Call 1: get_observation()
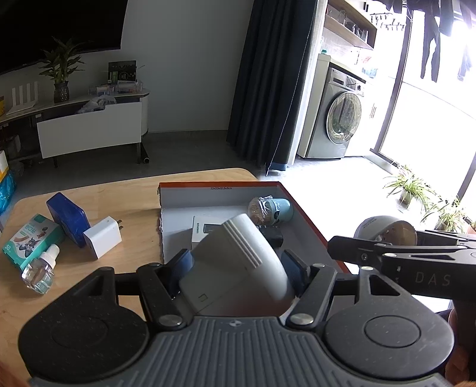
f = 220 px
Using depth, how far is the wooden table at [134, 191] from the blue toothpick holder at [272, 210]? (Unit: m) about 0.272 m
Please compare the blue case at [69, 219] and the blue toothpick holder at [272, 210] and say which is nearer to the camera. the blue case
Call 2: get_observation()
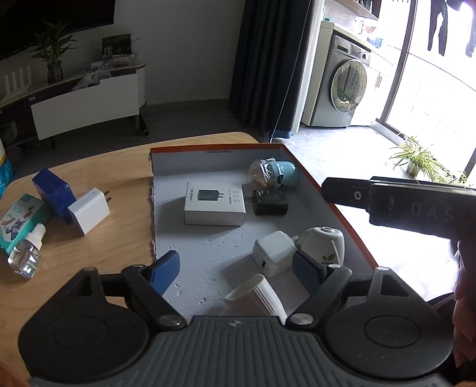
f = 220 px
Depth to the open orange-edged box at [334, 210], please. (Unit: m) about 0.274 m
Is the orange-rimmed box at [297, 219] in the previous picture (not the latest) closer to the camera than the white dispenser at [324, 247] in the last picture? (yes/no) no
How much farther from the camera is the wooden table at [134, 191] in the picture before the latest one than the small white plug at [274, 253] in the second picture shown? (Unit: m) 0.184 m
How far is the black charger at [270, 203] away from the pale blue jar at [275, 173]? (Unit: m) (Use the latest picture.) about 0.049 m
